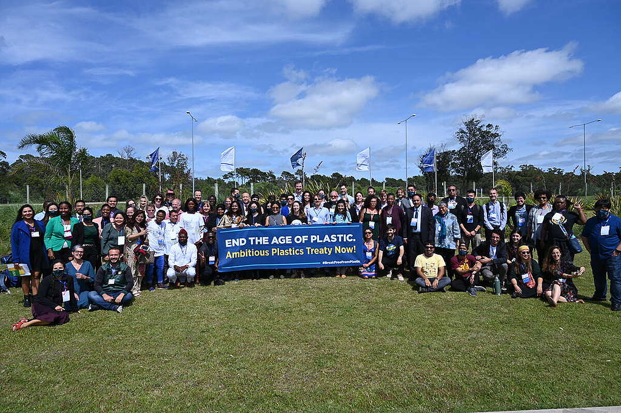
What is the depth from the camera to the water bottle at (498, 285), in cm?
746.9
